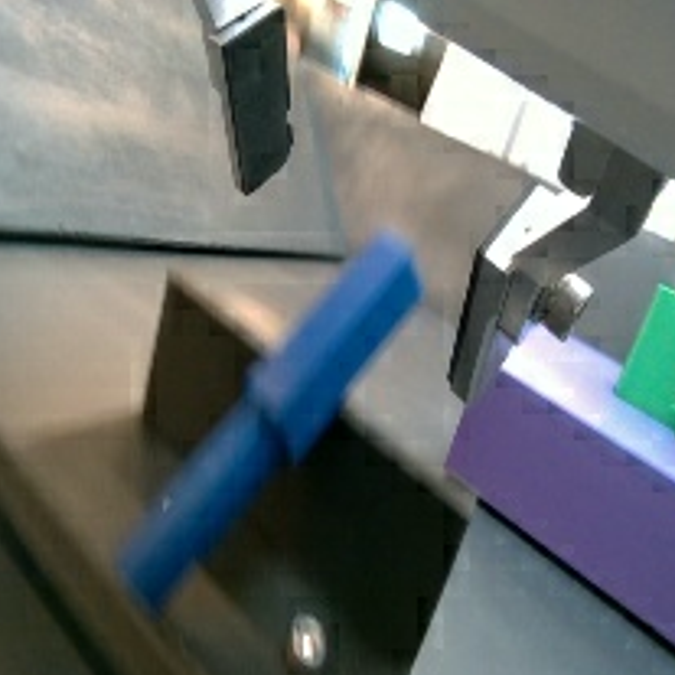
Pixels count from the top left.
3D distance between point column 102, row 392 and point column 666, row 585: 9.7 inches
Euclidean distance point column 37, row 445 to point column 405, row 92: 85.7 inches
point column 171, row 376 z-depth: 7.2 inches
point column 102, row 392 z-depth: 8.0 inches
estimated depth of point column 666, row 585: 8.5 inches
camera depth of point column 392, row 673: 5.5 inches
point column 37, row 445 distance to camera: 6.0 inches
